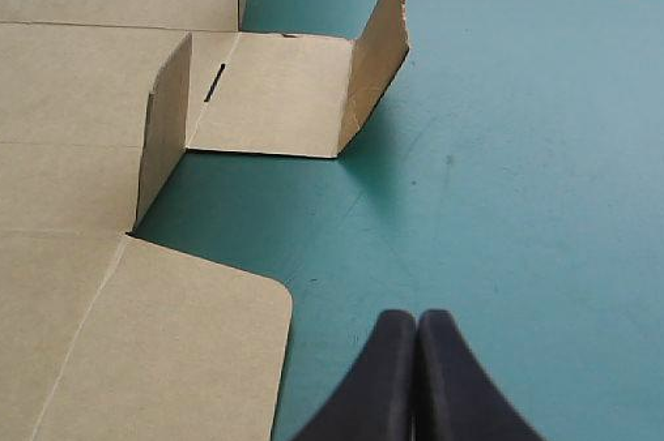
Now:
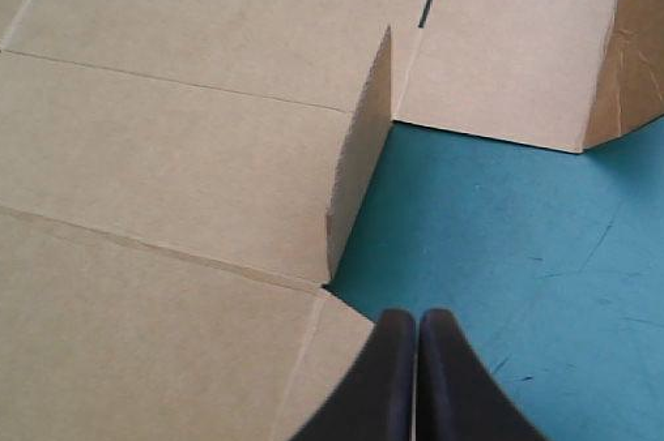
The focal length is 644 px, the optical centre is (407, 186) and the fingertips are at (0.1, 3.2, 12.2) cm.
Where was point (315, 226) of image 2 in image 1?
[116, 205]
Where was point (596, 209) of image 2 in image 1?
[351, 185]
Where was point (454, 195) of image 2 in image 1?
[241, 187]
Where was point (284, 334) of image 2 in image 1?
[86, 270]
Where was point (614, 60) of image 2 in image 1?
[350, 106]
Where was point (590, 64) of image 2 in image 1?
[334, 116]
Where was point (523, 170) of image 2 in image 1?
[294, 169]
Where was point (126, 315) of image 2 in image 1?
out of view
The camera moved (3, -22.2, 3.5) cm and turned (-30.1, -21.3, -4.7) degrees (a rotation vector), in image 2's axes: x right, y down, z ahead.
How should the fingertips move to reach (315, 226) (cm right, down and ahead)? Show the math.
Same point in image 1: (116, 205)
Lens distortion: small
Corrected for the turn = (116, 205) rotated by (30.1, 21.3, 4.7) degrees = (372, -166)
Disparity in y = -166 − 226 = -392 px
Pixels from centre = -166 − 186 = -352 px
Depth = (focal length × move down − pixels from centre × move ahead) ÷ disparity = (644 × (-22.2) − (-352) × 3.5) ÷ (-392) = (-14296.8 − (-1232)) ÷ (-392) = -13064.8 ÷ (-392) = 33.3 cm
Right of the camera = (x − centre x) × depth ÷ focal length = (315 − 407) × 33.3 ÷ 644 = -4.8 cm
Down from the camera = (y − centre y) × depth ÷ focal length = (226 − 186) × 33.3 ÷ 644 = 2.1 cm
From the fingertips = (right, down, depth) − fingertips = (-4.8, 2.1, 33.3) − (0.1, 3.2, 12.2) = (-4.9, -1.1, 21.1) cm
Would closing now pinch that exact spot? no
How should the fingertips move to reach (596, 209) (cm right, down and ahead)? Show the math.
Same point in image 1: (351, 185)
Lens distortion: small
Corrected for the turn = (351, 185) rotated by (30.1, 21.3, 4.7) degrees = (630, -196)
Disparity in y = -196 − 209 = -405 px
Pixels from centre = -196 − 186 = -382 px
Depth = (focal length × move down − pixels from centre × move ahead) ÷ disparity = (644 × (-22.2) − (-382) × 3.5) ÷ (-405) = (-14296.8 − (-1337)) ÷ (-405) = -12959.8 ÷ (-405) = 32.0 cm
Right of the camera = (x − centre x) × depth ÷ focal length = (596 − 407) × 32.0 ÷ 644 = 9.4 cm
Down from the camera = (y − centre y) × depth ÷ focal length = (209 − 186) × 32.0 ÷ 644 = 1.1 cm
From the fingertips = (right, down, depth) − fingertips = (9.4, 1.1, 32.0) − (0.1, 3.2, 12.2) = (9.3, -2.1, 19.8) cm
Would closing now pinch that exact spot? no
